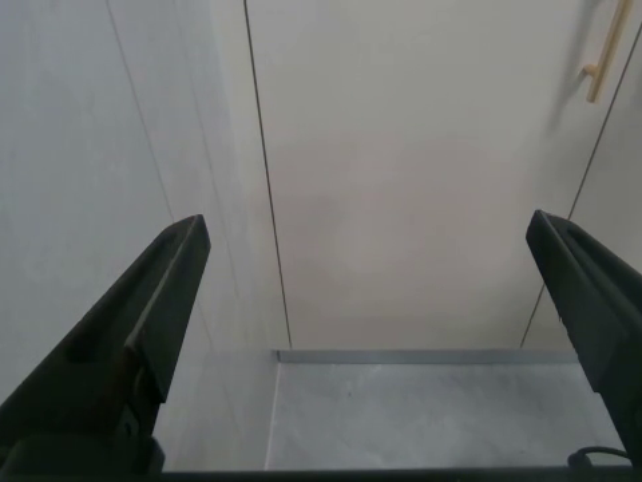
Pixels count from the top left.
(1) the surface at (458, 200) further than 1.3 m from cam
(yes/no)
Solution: No
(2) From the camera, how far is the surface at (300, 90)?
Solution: 0.459 m
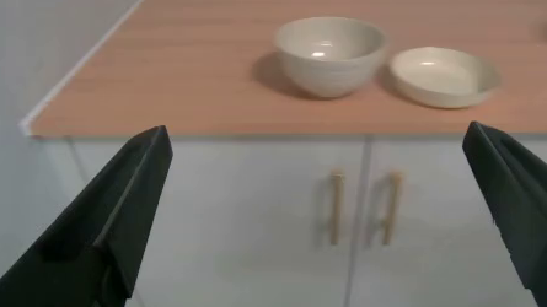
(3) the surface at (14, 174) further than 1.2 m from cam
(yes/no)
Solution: No
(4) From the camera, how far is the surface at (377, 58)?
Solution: 0.485 m
